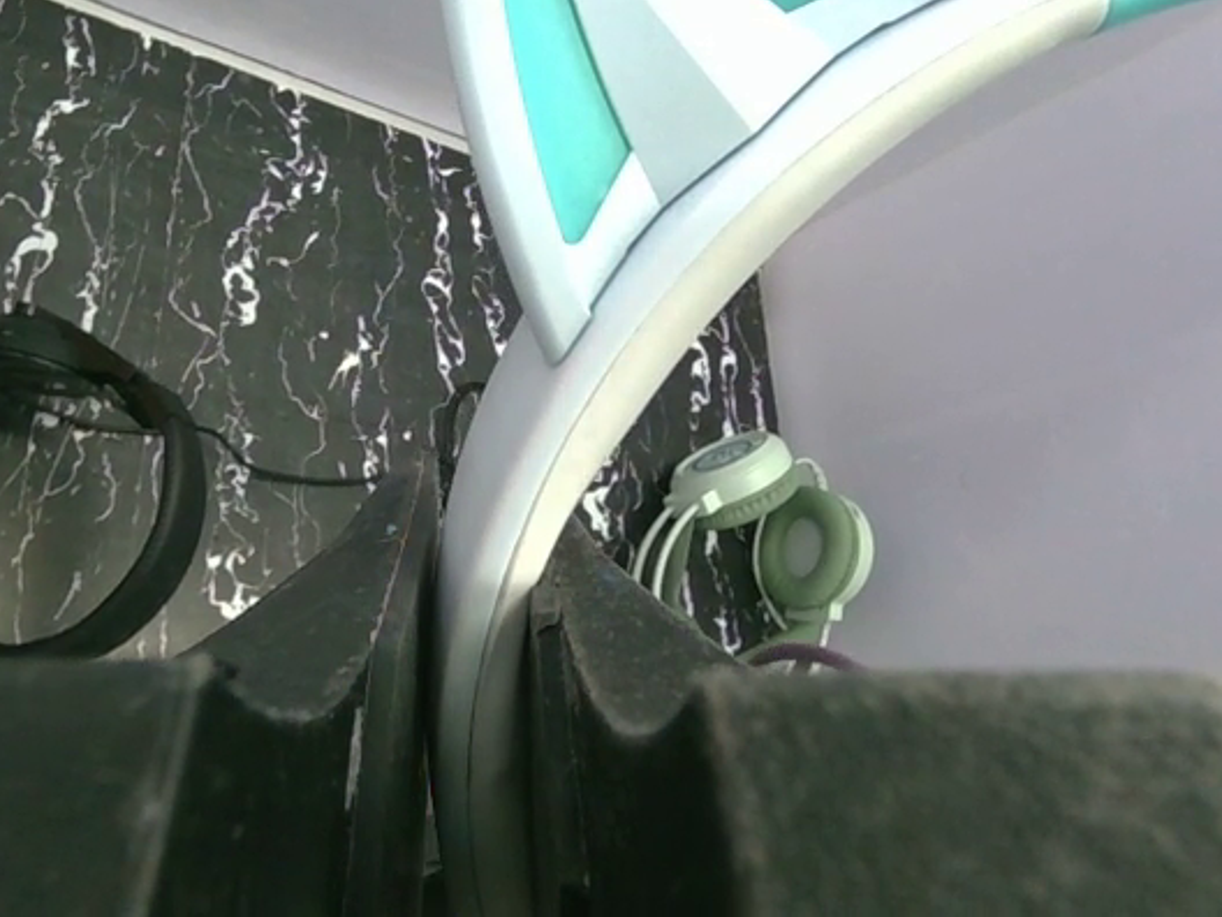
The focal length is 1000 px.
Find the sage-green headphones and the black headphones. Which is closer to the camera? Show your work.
Sage-green headphones: pixel (744, 482), depth ≈ 76.5 cm
Black headphones: pixel (1, 362), depth ≈ 49.4 cm
Comparison: 49.4 < 76.5
Closer: black headphones
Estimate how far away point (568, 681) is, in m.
0.08
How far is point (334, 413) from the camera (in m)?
0.68
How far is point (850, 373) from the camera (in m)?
0.94
